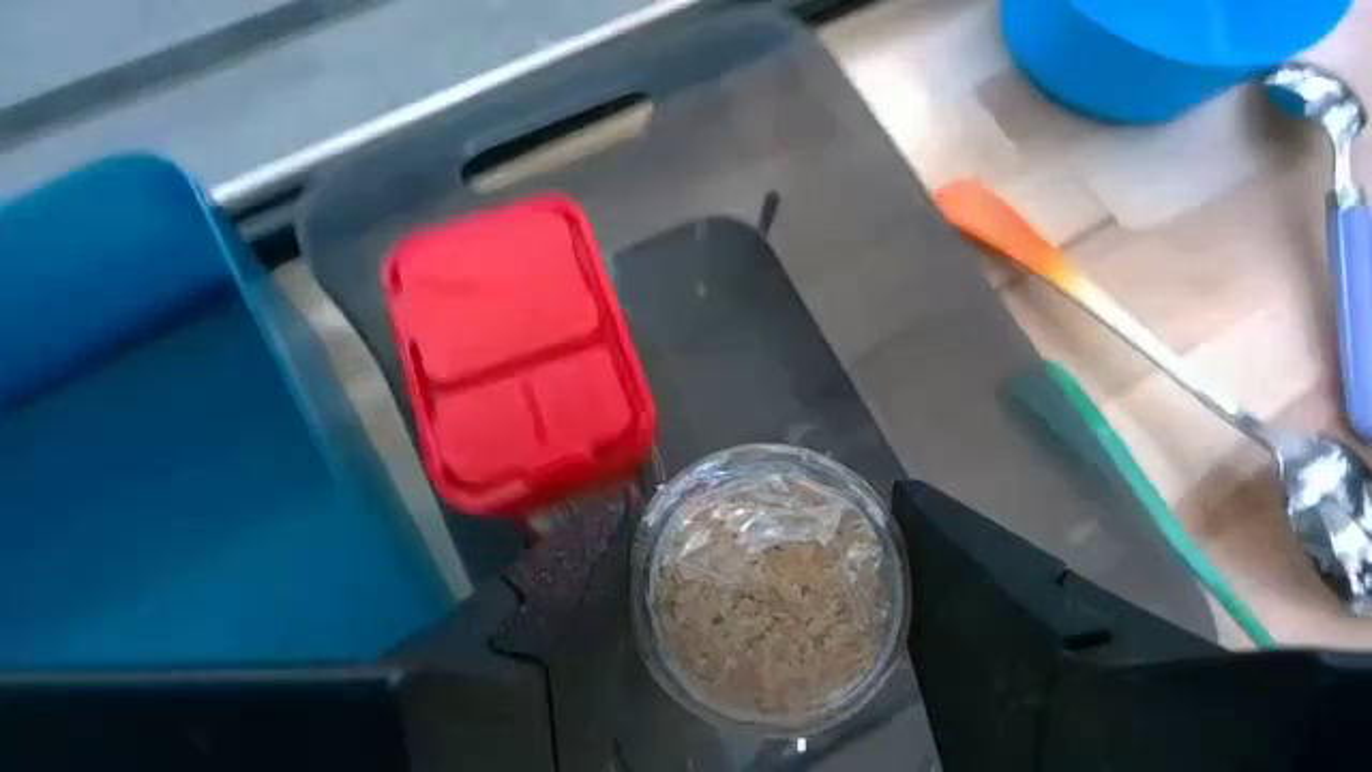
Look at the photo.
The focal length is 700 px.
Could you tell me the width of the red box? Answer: 47 millimeters
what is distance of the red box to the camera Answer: 141 millimeters
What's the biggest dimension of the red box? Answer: 67 millimeters
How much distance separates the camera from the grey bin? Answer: 254 millimeters
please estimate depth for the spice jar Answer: 86 millimeters
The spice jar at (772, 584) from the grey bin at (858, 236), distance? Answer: 193 millimeters
